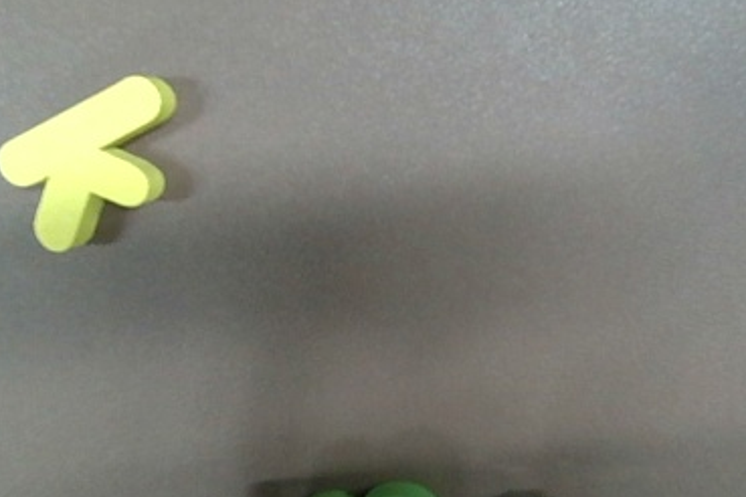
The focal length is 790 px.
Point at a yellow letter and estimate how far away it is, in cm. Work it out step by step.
Position in the image: (89, 158)
Edges: (72, 107), (128, 207)
Size in the image = √((128 - 72)² + (207 - 107)²) = 115 px
Real size ≈ 2.0 cm
Depth = focal length × real size / size in the image = 790 × 2.0 / 115 = 13.7 cm
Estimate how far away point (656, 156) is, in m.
0.144
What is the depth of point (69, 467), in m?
0.159
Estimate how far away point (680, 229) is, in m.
0.146
